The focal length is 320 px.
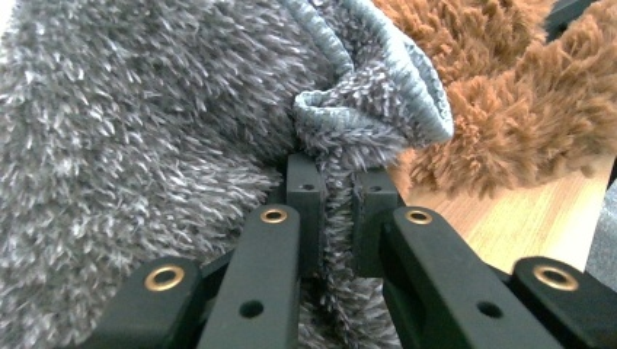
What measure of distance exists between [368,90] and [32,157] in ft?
0.312

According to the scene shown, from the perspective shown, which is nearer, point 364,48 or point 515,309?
point 515,309

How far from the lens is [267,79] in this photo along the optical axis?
0.100 meters

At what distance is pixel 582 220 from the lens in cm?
20.7

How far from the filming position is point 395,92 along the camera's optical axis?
0.093 metres

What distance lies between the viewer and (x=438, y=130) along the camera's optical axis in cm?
9.9

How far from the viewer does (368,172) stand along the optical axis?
9.3cm

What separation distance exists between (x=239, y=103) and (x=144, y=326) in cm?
7.9

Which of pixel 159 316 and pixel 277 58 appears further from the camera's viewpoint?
pixel 277 58

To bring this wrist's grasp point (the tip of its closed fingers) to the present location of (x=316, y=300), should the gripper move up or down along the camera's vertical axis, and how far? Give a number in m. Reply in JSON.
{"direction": "down", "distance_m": 0.043}

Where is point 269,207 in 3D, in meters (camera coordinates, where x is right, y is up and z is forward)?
(-0.009, -0.008, 0.078)

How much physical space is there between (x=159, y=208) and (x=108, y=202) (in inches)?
0.54

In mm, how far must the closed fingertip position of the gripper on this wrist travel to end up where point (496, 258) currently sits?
137

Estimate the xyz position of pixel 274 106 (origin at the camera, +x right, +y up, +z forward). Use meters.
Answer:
(-0.011, 0.021, 0.099)

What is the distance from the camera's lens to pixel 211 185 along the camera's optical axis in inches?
3.88

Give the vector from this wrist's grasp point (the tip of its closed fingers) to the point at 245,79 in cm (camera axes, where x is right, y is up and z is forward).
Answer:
(-2.7, 2.9, 0.2)

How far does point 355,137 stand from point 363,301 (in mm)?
48

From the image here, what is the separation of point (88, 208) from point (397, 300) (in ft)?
0.286

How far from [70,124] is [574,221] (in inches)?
10.70

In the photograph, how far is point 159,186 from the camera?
0.094 m

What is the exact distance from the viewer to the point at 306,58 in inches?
4.04

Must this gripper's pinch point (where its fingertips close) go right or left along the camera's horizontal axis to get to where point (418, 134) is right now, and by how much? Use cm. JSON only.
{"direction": "right", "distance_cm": 3.0}

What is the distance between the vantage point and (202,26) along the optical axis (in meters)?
0.093

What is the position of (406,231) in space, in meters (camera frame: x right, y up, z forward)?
(0.022, -0.013, 0.070)
